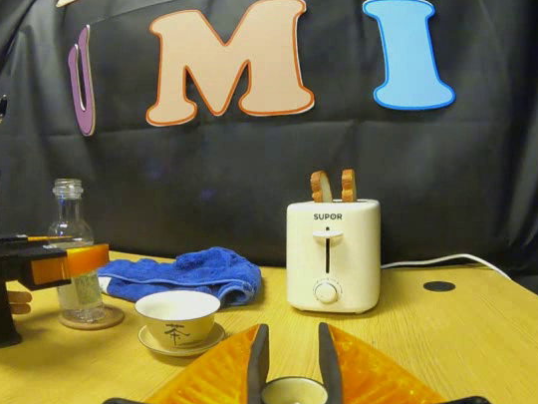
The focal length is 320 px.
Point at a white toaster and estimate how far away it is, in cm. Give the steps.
Location: (334, 227)
Edges: (286, 256), (380, 256)
Apparent size = 380 − 286 = 94 px
Real size ≈ 12.6 cm
Depth = focal length × real size ÷ apparent size = 320 × 12.6 ÷ 94 = 42.9 cm
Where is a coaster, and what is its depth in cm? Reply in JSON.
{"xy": [113, 317], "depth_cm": 34.2}
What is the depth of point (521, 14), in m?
0.488
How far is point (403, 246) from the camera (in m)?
0.611
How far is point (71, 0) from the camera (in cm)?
71.6
